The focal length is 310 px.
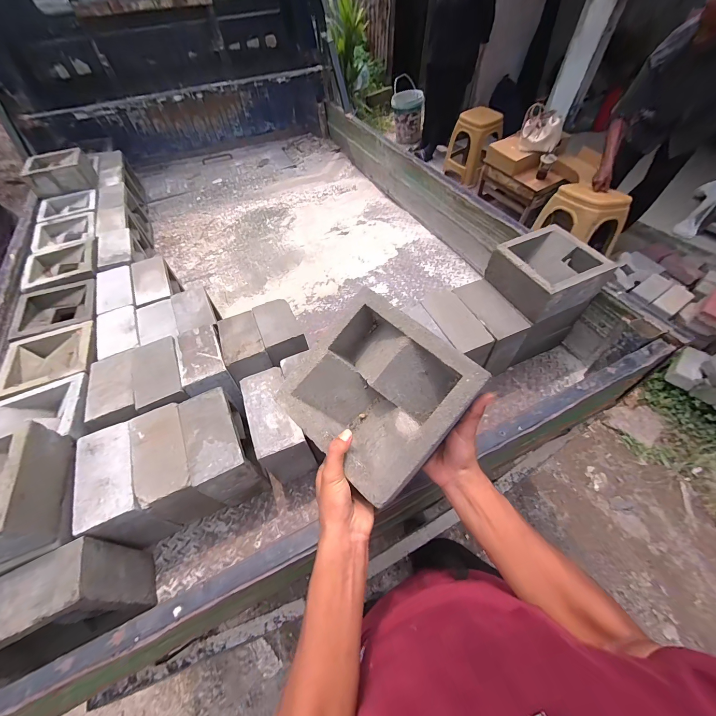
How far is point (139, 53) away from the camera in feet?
4.505

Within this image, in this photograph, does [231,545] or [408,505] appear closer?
[231,545]

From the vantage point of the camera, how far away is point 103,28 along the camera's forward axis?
1.269 meters

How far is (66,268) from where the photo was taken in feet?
3.447

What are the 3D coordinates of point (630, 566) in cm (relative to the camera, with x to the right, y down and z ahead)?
(110.2, 84.2, 126.0)

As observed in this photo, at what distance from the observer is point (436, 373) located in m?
0.402

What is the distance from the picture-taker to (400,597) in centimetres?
47.0

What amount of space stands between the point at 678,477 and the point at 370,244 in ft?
5.757

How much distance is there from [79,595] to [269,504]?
1.125 ft

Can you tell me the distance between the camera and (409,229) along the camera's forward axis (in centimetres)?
139.5

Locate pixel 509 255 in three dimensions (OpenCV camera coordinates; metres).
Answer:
(0.376, -0.256, 0.776)

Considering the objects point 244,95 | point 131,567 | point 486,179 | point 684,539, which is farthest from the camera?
point 486,179

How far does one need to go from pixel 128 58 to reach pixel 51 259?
1.020 metres

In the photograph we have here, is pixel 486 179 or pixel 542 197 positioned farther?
pixel 486 179

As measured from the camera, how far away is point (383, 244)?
133.9 cm

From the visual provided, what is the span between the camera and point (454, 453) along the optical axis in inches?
15.72

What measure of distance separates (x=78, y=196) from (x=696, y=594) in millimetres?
2958

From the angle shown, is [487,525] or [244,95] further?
[244,95]

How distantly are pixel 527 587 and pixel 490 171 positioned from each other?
2.475 meters

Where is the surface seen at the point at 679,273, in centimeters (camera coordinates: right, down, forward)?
(190.2, -49.7, 184.0)

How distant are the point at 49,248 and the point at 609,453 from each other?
97.55 inches

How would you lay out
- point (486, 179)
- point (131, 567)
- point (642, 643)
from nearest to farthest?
point (642, 643), point (131, 567), point (486, 179)

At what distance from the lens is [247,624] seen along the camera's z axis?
0.723 metres
